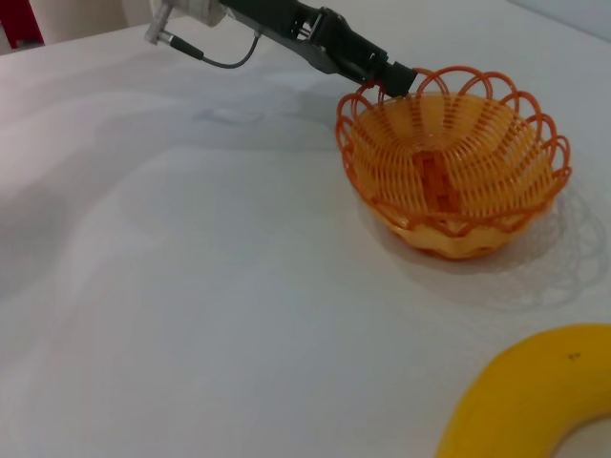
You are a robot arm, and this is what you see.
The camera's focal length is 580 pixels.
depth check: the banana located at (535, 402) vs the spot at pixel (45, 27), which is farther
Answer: the spot at pixel (45, 27)
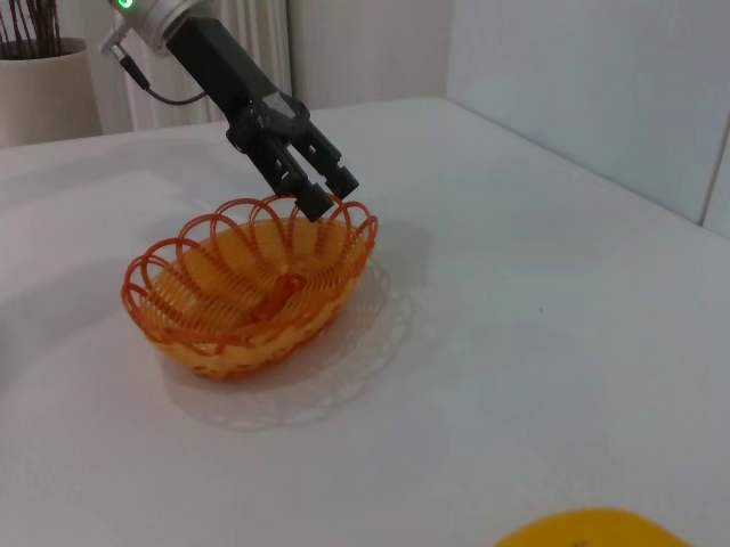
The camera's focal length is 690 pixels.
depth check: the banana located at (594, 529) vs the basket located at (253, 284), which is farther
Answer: the basket
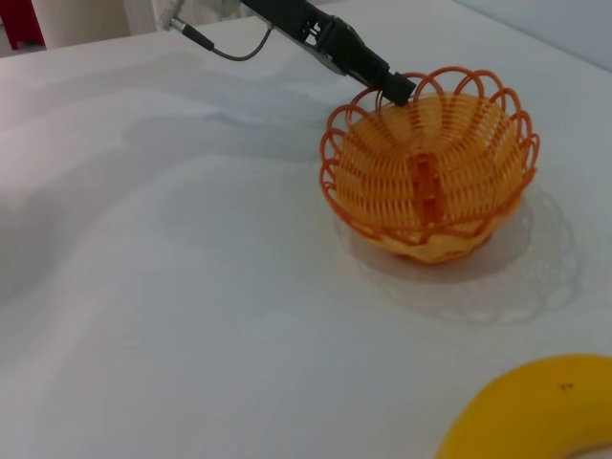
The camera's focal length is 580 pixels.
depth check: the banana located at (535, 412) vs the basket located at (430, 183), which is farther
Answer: the basket
